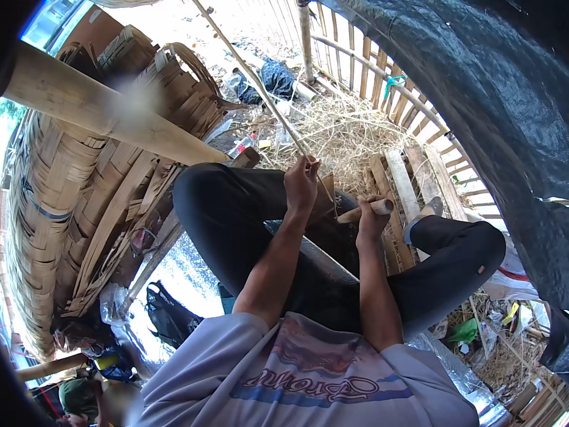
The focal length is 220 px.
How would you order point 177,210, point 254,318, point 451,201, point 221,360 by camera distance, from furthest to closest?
1. point 451,201
2. point 177,210
3. point 254,318
4. point 221,360

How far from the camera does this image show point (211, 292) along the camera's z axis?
0.65 m

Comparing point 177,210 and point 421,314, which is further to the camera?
point 421,314

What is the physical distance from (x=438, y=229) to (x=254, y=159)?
0.59 m

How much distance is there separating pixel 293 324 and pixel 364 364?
5.42 inches

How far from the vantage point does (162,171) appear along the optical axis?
0.58 m

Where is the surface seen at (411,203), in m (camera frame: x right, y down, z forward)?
(0.512, -0.040, 0.778)

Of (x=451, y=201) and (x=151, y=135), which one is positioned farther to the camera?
(x=451, y=201)

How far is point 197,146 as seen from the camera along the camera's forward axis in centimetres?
53.8

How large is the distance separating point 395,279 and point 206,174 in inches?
16.99

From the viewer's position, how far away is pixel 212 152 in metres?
0.61

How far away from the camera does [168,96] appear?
48.1 centimetres

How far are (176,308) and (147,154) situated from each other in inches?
20.48

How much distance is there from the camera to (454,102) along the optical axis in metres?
0.37

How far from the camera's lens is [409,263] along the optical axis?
746 millimetres

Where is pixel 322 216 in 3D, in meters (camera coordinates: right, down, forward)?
(0.134, 0.009, 0.762)

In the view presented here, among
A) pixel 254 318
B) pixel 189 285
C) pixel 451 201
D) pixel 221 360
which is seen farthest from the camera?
pixel 451 201

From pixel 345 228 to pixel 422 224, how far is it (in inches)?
11.25

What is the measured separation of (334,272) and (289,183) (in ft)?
0.95

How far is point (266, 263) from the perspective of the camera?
356mm

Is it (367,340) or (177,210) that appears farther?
(367,340)

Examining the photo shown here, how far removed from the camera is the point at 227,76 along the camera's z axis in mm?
1333

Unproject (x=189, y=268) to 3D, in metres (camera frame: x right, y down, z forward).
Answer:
(-0.324, 0.185, 0.674)
